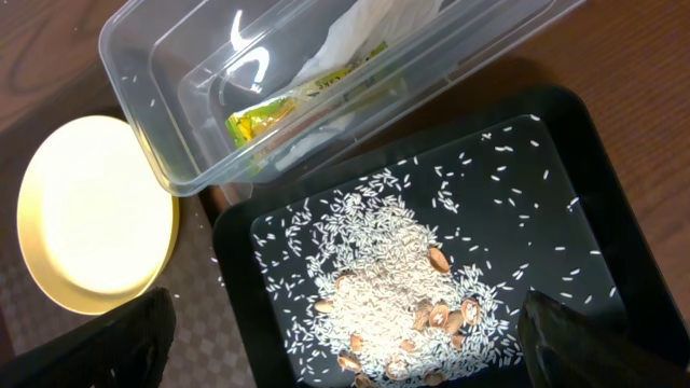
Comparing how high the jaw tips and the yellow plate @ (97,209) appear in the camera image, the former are lower.
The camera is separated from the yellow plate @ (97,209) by 345 millimeters.
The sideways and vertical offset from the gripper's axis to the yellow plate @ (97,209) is 244 millimeters left and 88 millimeters down.
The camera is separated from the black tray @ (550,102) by 225 millimeters.
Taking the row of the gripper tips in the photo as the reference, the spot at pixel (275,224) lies above it.
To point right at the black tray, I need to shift 134 millimeters right and 31 millimeters up.
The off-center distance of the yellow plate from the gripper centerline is 244 millimeters left.
